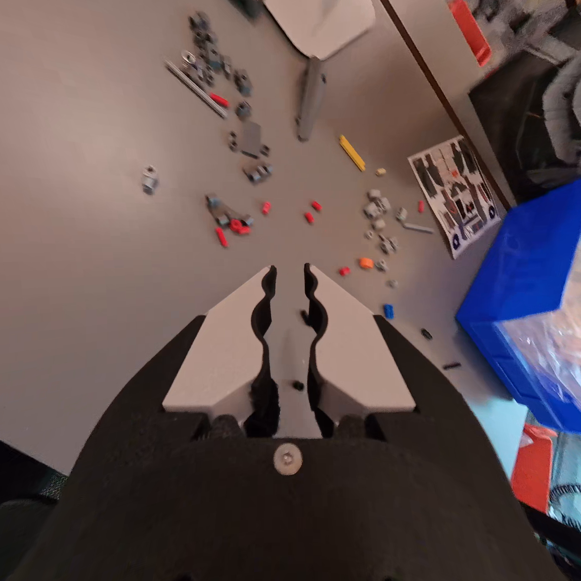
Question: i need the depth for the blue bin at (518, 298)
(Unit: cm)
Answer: 27

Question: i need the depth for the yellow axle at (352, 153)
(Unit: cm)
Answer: 27

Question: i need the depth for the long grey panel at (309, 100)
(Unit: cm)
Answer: 25

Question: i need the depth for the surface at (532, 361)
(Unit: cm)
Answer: 30

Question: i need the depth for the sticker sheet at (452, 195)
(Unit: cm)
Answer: 35

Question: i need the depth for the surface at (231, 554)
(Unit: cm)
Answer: 4

